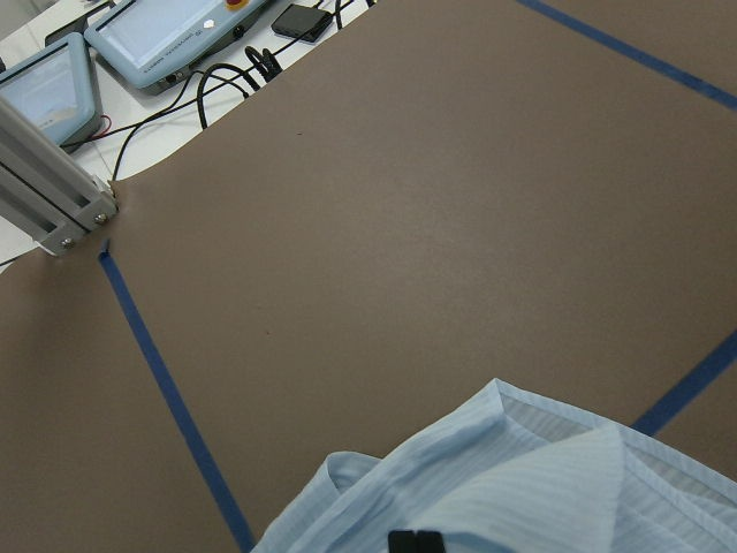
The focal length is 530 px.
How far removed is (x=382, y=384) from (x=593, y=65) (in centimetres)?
27.6

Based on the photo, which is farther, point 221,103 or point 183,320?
point 221,103

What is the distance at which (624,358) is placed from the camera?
282mm

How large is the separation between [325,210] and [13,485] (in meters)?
0.28

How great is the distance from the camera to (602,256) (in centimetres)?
31.3

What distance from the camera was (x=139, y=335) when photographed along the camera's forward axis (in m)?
0.38

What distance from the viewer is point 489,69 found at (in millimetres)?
413

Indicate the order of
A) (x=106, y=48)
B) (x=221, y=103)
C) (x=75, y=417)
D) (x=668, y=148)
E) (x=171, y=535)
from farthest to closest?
(x=106, y=48) > (x=221, y=103) > (x=75, y=417) > (x=668, y=148) > (x=171, y=535)

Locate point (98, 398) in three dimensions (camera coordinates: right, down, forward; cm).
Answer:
(-18.5, 8.4, 36.3)

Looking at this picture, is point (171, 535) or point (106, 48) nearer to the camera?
point (171, 535)

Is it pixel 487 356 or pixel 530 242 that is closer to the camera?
pixel 487 356

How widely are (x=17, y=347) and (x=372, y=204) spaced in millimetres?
293

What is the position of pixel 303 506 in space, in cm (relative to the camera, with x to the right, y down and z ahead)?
(-3.5, 12.3, 28.2)

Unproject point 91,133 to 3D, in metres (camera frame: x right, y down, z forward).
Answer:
(-0.362, -0.184, 0.691)

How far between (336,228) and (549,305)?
155mm

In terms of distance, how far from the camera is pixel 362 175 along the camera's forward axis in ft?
1.30

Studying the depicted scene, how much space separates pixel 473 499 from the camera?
23.0 centimetres

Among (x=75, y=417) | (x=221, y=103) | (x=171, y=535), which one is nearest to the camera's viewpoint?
(x=171, y=535)

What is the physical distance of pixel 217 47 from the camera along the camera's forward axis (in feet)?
2.29

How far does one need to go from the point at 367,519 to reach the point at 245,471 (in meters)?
0.08

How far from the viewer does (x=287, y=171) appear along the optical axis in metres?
0.42

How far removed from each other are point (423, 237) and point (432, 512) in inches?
6.93

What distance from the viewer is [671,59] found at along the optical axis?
36.9 centimetres
